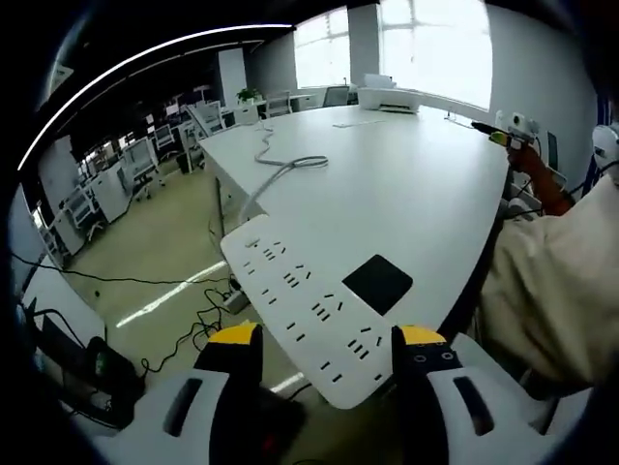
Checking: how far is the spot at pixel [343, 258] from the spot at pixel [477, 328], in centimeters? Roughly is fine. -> 27 cm.
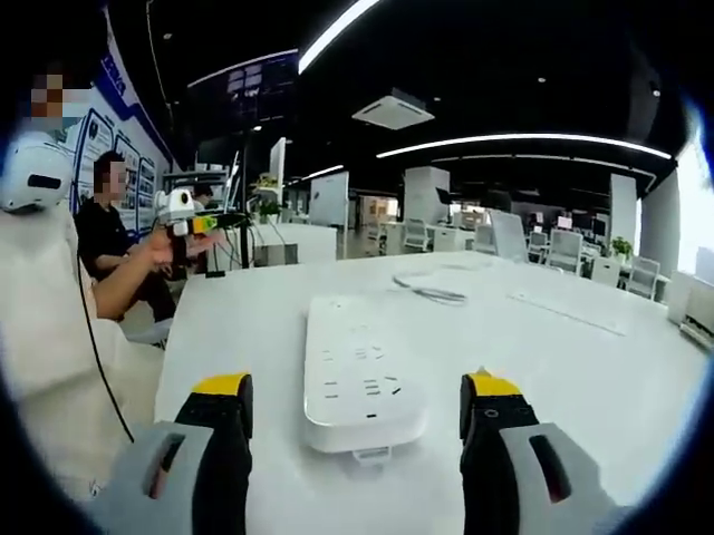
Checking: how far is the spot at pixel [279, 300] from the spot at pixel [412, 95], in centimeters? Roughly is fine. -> 340 cm.
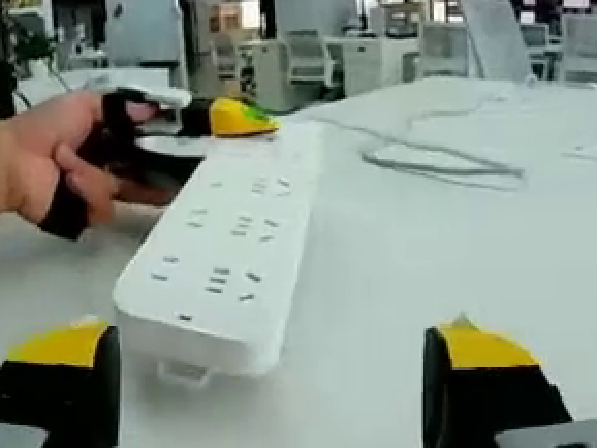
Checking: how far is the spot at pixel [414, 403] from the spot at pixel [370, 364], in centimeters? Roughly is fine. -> 3 cm.
